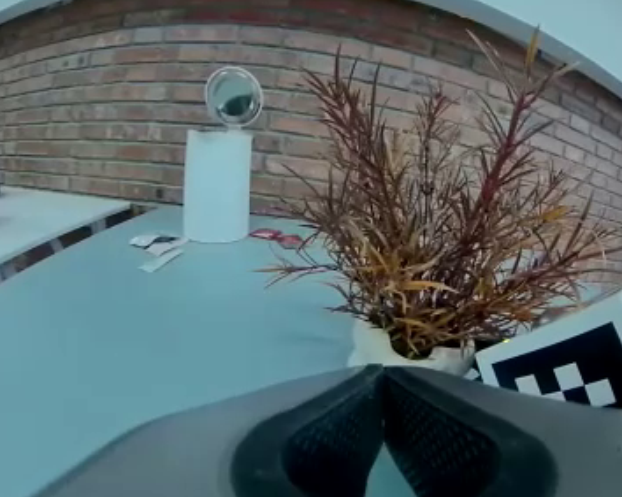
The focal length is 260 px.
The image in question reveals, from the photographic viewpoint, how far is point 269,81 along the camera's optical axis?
2.090 feet

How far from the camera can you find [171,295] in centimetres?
34.7

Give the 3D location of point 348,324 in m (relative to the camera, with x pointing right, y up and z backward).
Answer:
(0.045, -0.095, -0.325)

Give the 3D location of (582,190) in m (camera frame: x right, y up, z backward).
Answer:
(0.951, 0.209, -0.622)

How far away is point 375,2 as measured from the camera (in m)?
0.534

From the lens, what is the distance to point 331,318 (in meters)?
0.333

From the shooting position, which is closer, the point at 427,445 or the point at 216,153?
the point at 427,445

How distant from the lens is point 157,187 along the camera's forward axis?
2.476ft

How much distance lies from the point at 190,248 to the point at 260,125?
14.96 inches

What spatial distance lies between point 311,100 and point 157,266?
1.727 feet

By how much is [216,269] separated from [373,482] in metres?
0.361

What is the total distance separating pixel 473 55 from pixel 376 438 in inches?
34.51

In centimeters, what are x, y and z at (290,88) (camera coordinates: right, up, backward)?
(-6.7, 41.2, -63.8)

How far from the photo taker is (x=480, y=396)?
0.222ft

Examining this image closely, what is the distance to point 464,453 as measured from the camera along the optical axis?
0.183 ft

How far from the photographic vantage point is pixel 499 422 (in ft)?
0.171

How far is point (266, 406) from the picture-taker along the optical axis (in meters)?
0.077

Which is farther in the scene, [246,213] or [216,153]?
[246,213]

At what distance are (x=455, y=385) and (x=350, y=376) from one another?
3.9 cm

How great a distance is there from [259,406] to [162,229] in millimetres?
580

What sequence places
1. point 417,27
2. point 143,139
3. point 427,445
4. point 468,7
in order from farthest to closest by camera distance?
1. point 143,139
2. point 417,27
3. point 468,7
4. point 427,445

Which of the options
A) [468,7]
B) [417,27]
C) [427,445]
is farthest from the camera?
[417,27]

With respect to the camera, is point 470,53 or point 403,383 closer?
point 403,383
